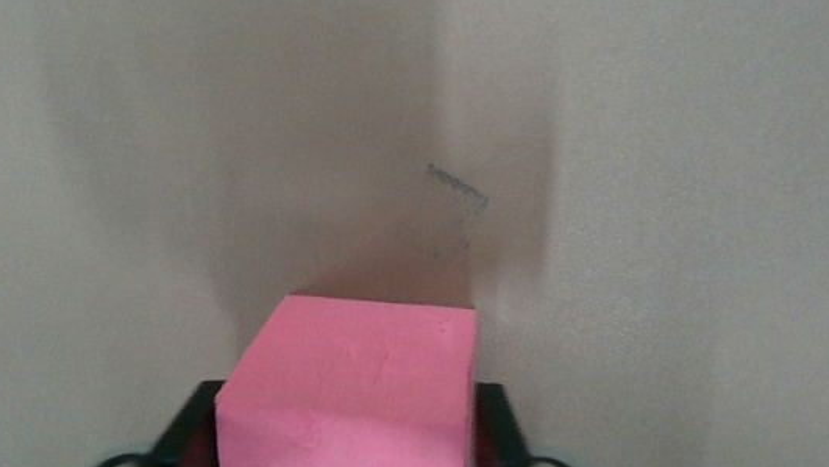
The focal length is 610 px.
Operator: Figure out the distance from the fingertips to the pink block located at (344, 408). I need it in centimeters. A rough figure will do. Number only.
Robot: 4
